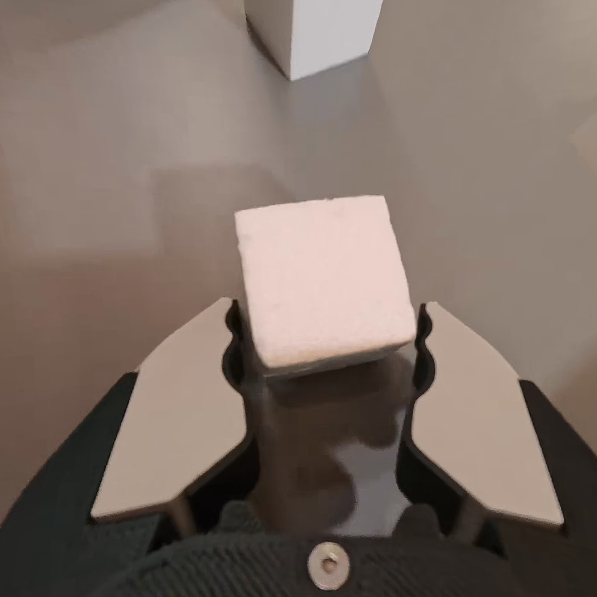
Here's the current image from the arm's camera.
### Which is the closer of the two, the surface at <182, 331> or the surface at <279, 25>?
the surface at <182, 331>

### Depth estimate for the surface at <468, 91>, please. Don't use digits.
eight inches

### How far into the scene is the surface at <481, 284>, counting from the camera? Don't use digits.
six inches

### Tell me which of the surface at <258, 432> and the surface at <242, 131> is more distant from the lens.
the surface at <242, 131>

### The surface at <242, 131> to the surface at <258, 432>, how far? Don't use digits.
five inches

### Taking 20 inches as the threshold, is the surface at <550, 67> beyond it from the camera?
no

